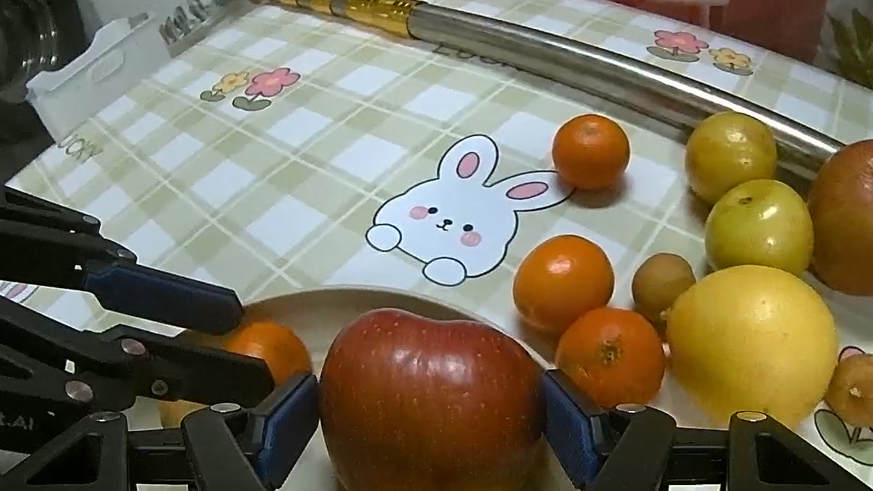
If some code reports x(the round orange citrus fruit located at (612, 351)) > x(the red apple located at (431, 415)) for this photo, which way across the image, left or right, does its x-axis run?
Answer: right
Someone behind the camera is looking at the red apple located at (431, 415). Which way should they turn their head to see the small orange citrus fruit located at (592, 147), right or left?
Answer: right
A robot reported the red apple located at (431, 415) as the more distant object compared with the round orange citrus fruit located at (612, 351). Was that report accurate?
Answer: no
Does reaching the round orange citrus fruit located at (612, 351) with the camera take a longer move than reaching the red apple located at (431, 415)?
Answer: yes
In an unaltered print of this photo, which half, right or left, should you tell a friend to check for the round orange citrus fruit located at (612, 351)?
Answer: right
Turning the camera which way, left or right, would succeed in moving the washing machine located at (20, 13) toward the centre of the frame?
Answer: left
